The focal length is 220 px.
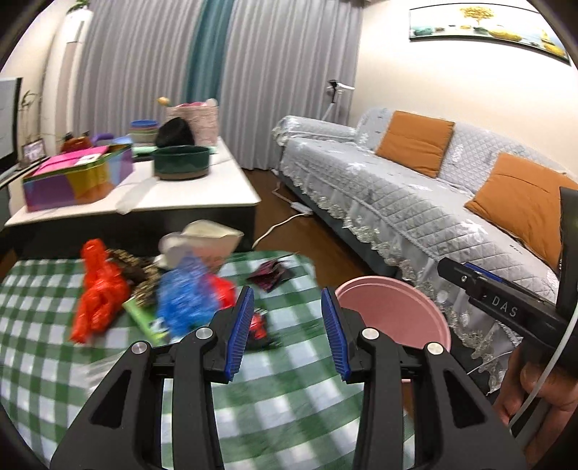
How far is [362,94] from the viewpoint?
75.28 inches

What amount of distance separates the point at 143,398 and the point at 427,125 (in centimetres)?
158.2

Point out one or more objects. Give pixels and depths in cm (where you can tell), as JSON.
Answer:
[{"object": "dark wrapper", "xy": [271, 277], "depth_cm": 33.8}, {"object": "orange-red bag", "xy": [99, 293]}, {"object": "blue bag", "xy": [186, 300], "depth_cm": 20.1}, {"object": "white side table", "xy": [147, 198], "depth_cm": 32.8}, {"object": "colourful box", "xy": [76, 177]}, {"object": "green checked table", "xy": [289, 405], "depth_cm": 18.3}]

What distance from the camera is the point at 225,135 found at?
1.97 metres

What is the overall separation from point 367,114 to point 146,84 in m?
2.09

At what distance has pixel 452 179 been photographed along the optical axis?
101.8 centimetres

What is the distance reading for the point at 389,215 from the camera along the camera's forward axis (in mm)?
748

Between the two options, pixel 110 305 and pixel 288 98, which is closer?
pixel 110 305

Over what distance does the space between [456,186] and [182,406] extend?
1365 mm

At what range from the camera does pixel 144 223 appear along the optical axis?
30.9cm

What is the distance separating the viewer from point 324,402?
0.620 ft

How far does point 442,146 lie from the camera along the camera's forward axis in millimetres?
1034

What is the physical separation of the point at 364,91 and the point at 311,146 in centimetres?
126.7

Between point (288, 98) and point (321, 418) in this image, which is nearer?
point (321, 418)

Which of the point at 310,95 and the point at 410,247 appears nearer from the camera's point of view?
the point at 410,247

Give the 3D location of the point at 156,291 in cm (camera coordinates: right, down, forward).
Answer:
(-14.6, 6.1, 20.8)

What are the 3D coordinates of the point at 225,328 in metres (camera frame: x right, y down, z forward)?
(-0.027, 0.039, 0.085)

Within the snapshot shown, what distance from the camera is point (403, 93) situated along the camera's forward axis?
4.571 ft
